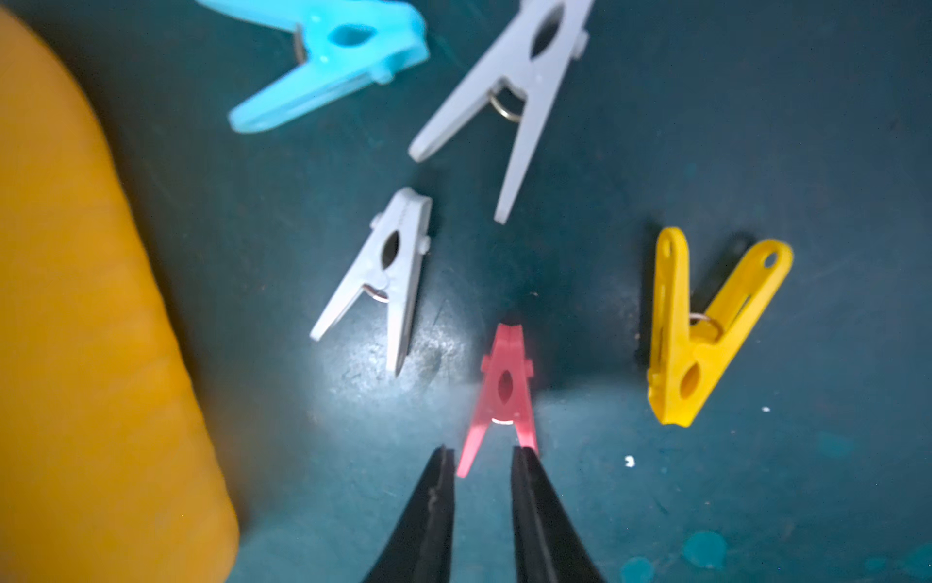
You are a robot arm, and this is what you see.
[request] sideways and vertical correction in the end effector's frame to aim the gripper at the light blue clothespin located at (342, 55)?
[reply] Left by 3.9 cm, up by 10.1 cm
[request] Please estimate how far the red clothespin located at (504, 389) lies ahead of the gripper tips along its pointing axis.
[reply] 2.3 cm
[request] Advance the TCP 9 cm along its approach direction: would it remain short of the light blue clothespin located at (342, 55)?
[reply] No
